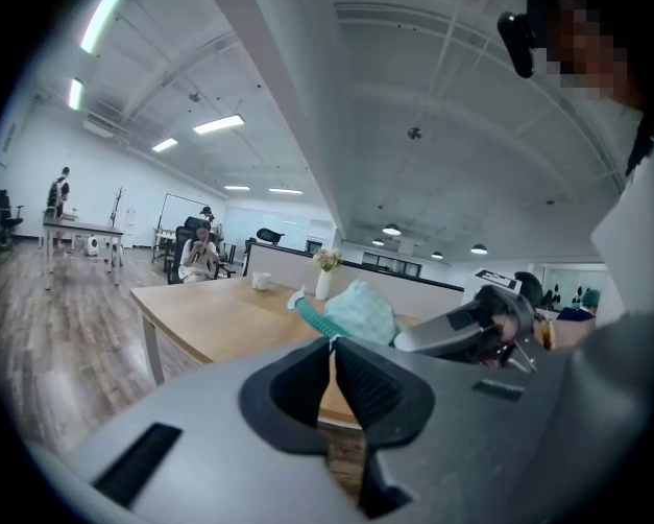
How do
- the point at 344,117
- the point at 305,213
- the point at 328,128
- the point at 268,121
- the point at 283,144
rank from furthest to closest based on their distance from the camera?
1. the point at 305,213
2. the point at 283,144
3. the point at 268,121
4. the point at 344,117
5. the point at 328,128

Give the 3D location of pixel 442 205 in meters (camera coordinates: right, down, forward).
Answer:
(3.352, -1.658, 3.790)

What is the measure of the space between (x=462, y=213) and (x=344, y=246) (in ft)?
14.086

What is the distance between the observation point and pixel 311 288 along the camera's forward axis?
1019 millimetres

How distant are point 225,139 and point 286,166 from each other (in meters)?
1.783

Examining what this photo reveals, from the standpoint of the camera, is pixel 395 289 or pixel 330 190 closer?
pixel 395 289

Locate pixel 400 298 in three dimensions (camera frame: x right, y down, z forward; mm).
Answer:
(461, 229, 926)

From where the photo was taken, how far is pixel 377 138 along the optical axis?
95.91 inches

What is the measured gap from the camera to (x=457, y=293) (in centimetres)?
87.0

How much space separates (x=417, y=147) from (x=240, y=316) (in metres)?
3.614

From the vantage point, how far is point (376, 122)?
2.090 m

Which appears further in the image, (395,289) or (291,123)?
(291,123)

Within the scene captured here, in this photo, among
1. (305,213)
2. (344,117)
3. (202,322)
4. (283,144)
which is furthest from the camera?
(305,213)

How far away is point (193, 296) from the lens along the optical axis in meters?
0.481

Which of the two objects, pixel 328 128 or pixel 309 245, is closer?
pixel 328 128

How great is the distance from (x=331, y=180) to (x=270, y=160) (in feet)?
8.884

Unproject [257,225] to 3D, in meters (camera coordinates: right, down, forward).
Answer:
(-2.537, -1.305, 5.377)

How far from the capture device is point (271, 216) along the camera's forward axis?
5406mm

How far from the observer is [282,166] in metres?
4.065

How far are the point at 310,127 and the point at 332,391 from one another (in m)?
1.814

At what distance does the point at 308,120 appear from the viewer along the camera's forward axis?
1138 mm

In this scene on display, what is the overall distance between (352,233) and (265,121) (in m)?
4.581

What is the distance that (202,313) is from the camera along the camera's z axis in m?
0.402
